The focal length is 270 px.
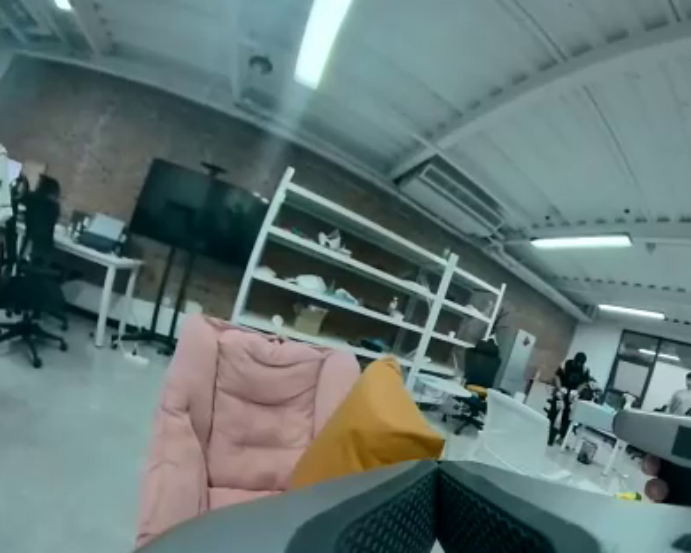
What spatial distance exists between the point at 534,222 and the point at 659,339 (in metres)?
4.294

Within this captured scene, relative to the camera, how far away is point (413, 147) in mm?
2935

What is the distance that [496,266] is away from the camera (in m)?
4.068

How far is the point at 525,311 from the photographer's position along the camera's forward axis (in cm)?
431.8

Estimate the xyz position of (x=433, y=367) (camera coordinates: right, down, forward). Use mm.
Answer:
(1068, 1146, 3118)

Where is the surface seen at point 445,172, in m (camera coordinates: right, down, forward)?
(1.022, -1.169, 2.774)

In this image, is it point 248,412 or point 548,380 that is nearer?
point 248,412

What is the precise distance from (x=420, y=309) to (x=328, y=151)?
2315 mm

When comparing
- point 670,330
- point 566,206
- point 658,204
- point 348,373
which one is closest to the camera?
point 348,373

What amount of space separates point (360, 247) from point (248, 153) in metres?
1.661

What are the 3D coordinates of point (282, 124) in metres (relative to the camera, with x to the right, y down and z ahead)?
(-0.767, -1.694, 3.042)

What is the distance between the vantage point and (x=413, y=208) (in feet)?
11.842

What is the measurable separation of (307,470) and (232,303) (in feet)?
8.790

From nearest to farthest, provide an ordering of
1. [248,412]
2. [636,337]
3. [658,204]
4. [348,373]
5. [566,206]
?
[248,412]
[348,373]
[658,204]
[566,206]
[636,337]

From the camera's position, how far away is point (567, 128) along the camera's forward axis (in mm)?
1553

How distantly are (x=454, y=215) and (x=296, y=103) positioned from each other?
2.309 metres

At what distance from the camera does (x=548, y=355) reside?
4621 millimetres

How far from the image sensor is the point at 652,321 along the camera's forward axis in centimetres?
309.3

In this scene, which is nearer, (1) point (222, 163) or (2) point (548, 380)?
(1) point (222, 163)

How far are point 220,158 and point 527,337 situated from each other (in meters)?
4.835

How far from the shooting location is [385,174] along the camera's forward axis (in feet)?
11.284

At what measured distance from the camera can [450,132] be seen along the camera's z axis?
7.088ft

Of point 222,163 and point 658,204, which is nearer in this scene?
point 658,204
